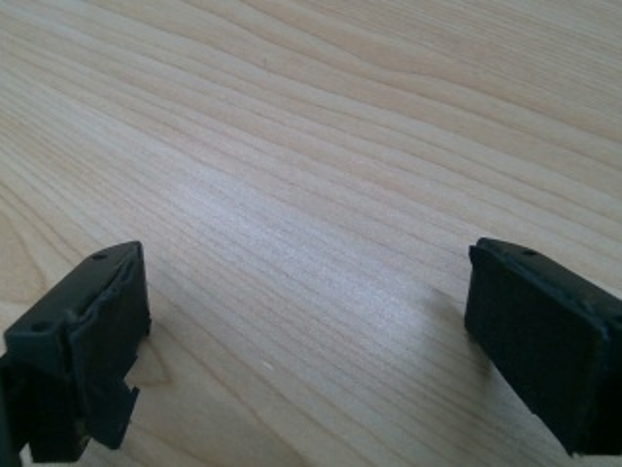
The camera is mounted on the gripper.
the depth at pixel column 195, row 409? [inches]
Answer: 3.6
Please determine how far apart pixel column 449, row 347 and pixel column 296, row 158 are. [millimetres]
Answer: 67
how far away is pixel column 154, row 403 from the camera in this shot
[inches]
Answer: 3.6
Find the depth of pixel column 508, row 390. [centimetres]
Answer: 10.0
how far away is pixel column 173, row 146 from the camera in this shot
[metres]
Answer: 0.127
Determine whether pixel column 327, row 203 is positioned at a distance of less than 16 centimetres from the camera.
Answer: Yes.
